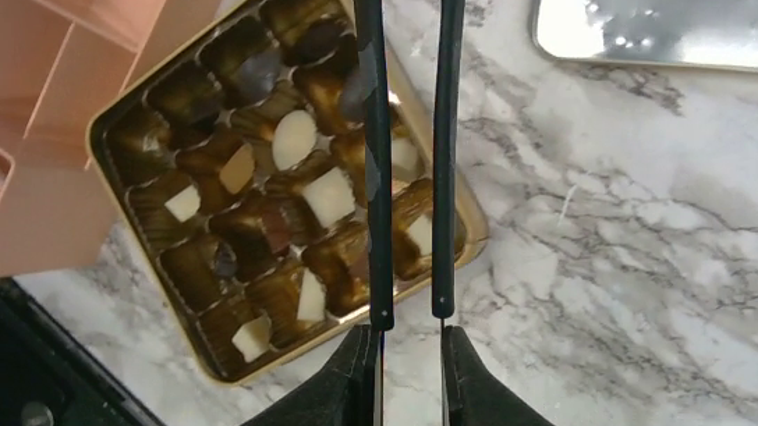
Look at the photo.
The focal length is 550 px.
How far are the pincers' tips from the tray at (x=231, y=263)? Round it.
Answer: My estimate: 21 cm.
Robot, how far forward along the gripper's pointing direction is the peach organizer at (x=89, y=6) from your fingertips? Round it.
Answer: Close to 26 cm.
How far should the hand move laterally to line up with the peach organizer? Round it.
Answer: 21 cm left, roughly.
